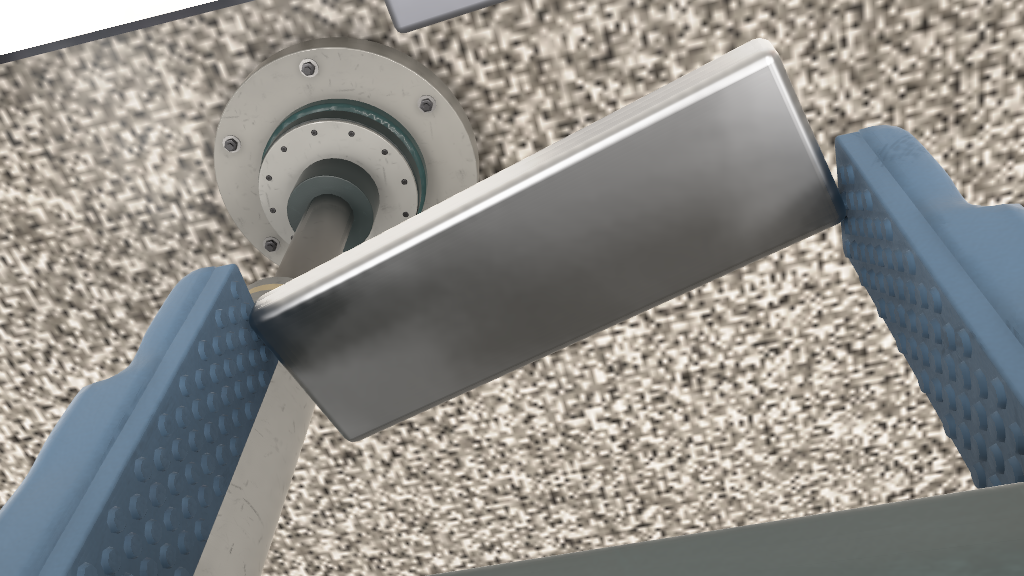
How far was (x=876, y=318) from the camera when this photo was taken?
1531 millimetres

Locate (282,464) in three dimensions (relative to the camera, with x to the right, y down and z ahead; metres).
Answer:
(-0.198, 0.153, 0.825)

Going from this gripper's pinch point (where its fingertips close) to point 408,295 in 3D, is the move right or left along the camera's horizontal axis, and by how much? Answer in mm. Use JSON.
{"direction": "left", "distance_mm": 20}

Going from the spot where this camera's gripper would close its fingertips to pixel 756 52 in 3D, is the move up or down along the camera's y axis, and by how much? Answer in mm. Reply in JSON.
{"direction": "up", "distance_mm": 26}

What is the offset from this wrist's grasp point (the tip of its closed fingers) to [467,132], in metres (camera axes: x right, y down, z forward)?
(-0.066, -0.212, 1.184)

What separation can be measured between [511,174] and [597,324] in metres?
0.028

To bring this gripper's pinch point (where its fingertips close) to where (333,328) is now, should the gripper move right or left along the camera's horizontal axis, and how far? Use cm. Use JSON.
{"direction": "left", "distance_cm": 3.2}

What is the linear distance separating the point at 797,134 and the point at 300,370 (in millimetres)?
85

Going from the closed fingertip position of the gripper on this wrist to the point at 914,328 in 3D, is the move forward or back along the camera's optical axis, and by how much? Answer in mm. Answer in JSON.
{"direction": "back", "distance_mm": 36}

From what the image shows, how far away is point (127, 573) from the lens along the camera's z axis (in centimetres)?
10.8

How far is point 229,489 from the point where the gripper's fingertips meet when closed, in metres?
0.663

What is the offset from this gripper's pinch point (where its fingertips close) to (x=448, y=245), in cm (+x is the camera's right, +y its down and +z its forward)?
(-1.3, -0.1, -1.0)

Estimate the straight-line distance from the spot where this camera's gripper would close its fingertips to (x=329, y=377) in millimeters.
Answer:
39

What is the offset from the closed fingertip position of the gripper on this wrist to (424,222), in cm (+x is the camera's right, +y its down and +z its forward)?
(-1.7, -0.5, -0.9)

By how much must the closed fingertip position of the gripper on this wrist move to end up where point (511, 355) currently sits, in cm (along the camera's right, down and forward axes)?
(-0.4, 1.6, 0.1)

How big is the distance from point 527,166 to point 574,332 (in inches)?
1.11

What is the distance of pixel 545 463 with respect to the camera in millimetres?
1706

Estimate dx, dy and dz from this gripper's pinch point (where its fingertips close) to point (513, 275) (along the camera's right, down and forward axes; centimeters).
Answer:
(-0.4, 0.3, -0.7)

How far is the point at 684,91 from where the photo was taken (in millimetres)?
131

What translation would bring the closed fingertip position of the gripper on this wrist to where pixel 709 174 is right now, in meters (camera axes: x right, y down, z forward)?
(0.024, -0.011, -0.016)
